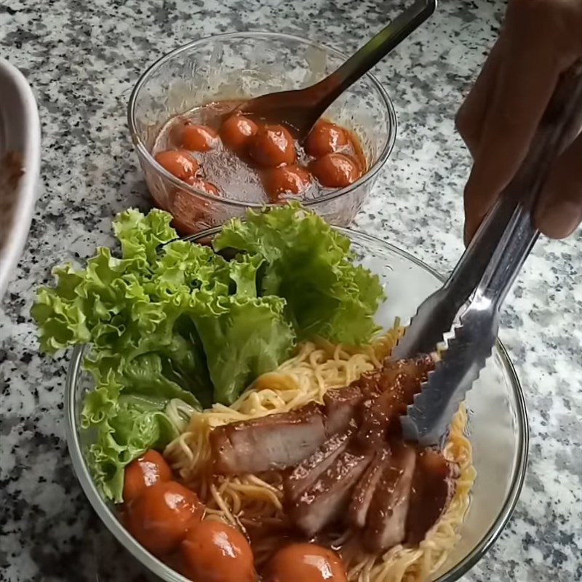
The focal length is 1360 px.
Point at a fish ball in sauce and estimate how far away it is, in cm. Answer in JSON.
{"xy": [163, 516], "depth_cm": 56.0}
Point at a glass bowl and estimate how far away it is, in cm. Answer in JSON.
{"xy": [245, 82], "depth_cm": 80.8}
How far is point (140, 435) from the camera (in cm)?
58.5
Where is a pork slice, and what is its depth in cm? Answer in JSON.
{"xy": [267, 441], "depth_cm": 59.6}
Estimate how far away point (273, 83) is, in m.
0.813
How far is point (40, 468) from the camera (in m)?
0.615
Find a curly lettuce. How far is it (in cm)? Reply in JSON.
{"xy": [197, 319], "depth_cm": 60.9}
